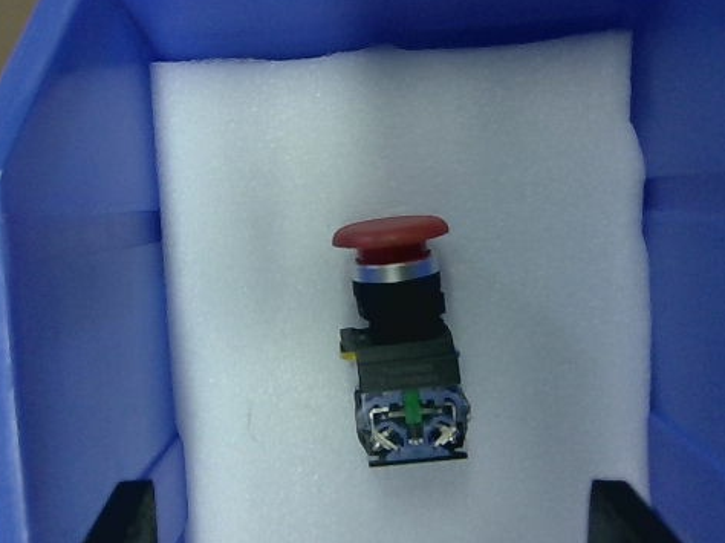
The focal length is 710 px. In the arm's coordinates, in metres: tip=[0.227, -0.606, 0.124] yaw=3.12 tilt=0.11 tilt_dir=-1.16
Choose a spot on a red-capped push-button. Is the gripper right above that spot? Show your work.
Red-capped push-button: at (386, 240)
Where the gripper would land: (373, 414)
Offset right in the picture ≈ 0.005 m
Offset up in the picture ≈ 0.056 m
Picture right, in the arm's axes = (cos(yaw), sin(yaw)) = (cos(3.12), sin(3.12)) = (-1.000, 0.022)
Picture up, in the arm's axes = (-sin(yaw), cos(yaw)) = (-0.022, -1.000)
Move = offset right × picture right + offset up × picture up = 0.005 × (-1.000, 0.022) + 0.056 × (-0.022, -1.000) = (-0.006, -0.056) m
Goal = tip + move = (0.227, -0.606) + (-0.006, -0.056) = (0.221, -0.662) m
Length of the move = √((-0.006)² + (-0.056)²) = 0.056 m
Lined up (within 0.02 m)? 0.056 ≥ 0.02, so no
